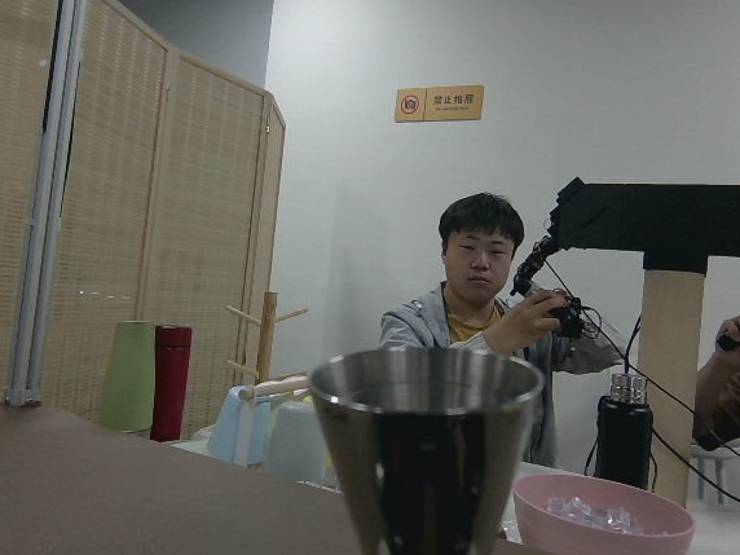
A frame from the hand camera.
Q: Depth reading at pixel (454, 184) (m)? Just the number.
A: 2.58
Q: How far is pixel (402, 83) to pixel (454, 184) (m)? Just the number.
A: 0.54
Q: Estimate the distance from the camera to pixel (93, 221). Measure in m. Just the number.
A: 1.46
